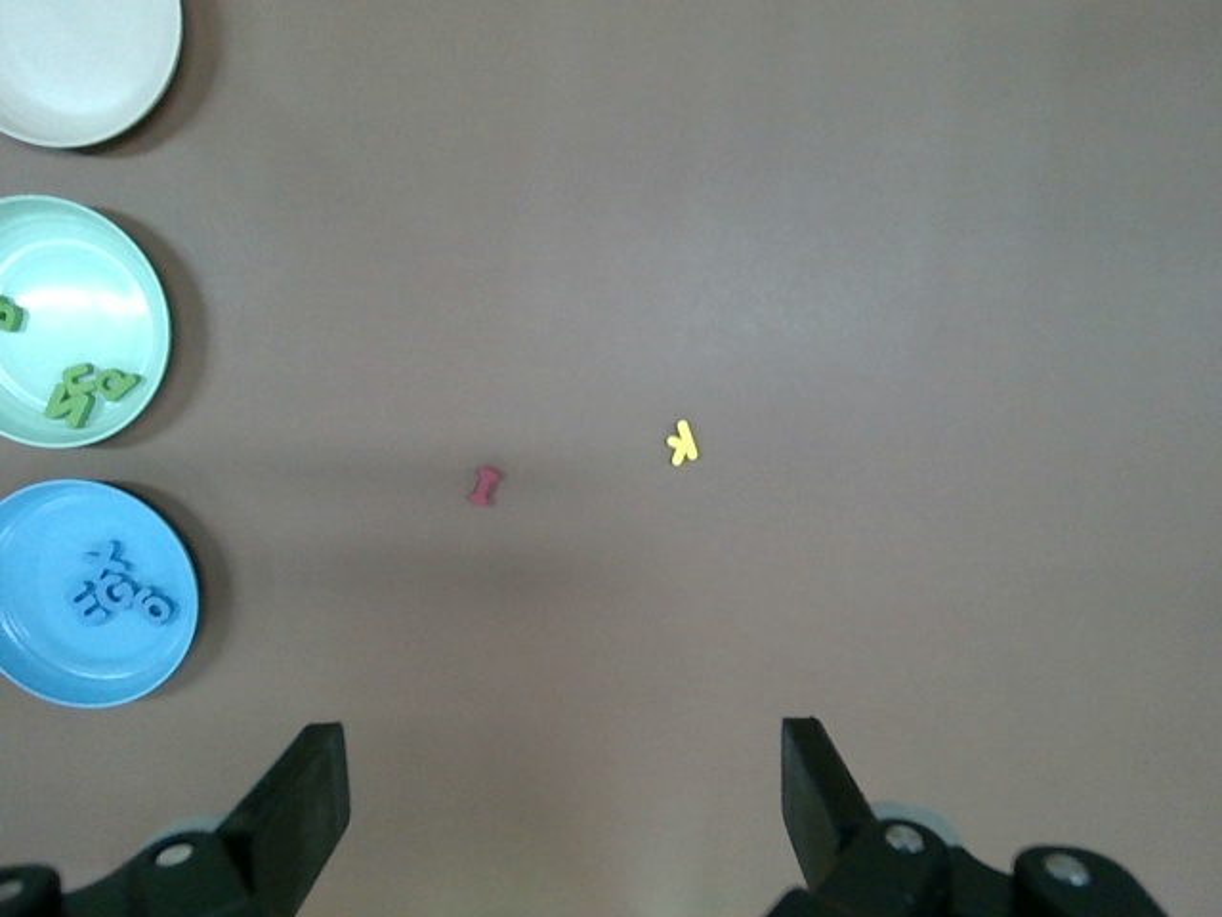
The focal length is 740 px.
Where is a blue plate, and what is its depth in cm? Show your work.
Position in the image: (100, 591)
Edge pixels: (99, 484), (99, 705)
Apparent span = 705 - 484 = 221 px
Real span ≈ 19.4 cm
Distance from the camera = focal length * real span / apparent span = 740 * 19.4 / 221 = 65.0 cm
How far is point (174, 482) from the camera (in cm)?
62.9
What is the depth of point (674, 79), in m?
0.579
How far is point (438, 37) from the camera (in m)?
0.578
